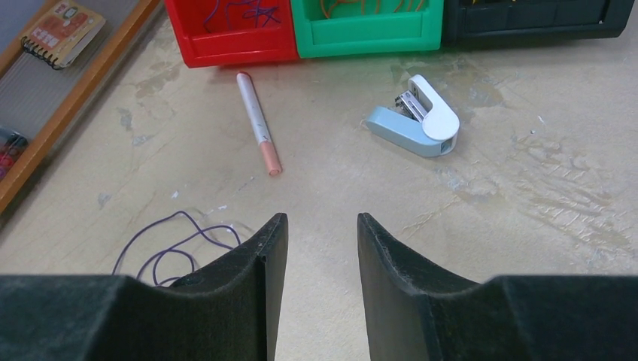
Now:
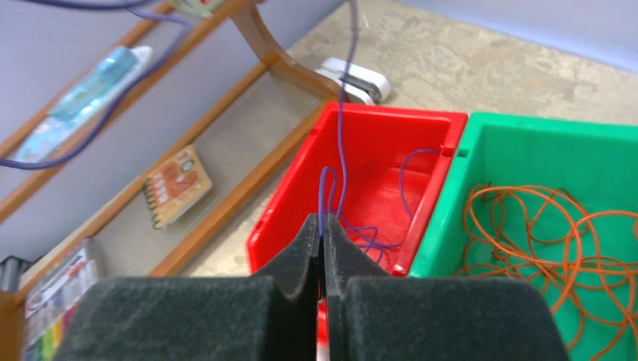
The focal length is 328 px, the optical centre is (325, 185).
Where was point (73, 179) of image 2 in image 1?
out of view
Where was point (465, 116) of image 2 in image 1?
out of view
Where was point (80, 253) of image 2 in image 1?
out of view
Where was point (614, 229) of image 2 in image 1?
out of view
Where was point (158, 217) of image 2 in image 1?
[54, 57]
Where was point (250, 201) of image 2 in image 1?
[150, 27]
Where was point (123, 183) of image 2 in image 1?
out of view
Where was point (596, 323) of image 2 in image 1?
out of view
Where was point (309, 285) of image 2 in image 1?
on the gripper
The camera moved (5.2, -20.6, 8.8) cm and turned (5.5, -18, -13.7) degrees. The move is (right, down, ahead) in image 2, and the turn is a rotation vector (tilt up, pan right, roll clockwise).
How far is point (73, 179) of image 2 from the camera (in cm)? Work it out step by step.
In image 1: out of view, so can't triangulate
Depth ≈ 51.2 cm
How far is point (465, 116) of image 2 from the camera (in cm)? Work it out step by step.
In image 1: out of view, so can't triangulate
Depth ≈ 22.2 cm
